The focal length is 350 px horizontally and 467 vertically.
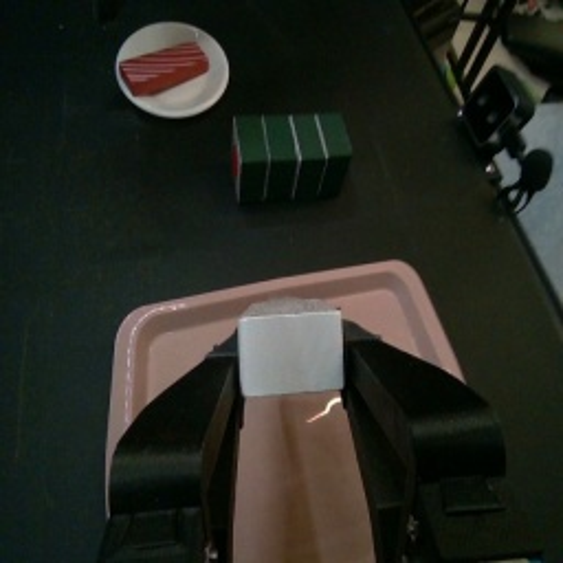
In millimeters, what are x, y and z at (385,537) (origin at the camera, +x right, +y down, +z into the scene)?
(30, 55, 99)

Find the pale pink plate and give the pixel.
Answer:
(188, 348)

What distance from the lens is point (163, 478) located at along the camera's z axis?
0.226 feet

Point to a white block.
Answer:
(289, 352)

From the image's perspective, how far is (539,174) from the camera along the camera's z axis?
34.0 cm

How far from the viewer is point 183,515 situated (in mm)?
69

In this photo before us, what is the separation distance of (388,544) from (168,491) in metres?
0.066

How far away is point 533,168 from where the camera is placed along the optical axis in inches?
13.46

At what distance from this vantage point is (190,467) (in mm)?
69

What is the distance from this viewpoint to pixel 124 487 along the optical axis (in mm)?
68

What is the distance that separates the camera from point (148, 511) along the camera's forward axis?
6.9 centimetres

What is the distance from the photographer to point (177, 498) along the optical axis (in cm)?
6.9

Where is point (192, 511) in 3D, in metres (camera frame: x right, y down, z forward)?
(-0.018, 0.034, 0.069)

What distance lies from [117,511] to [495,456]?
0.258 feet
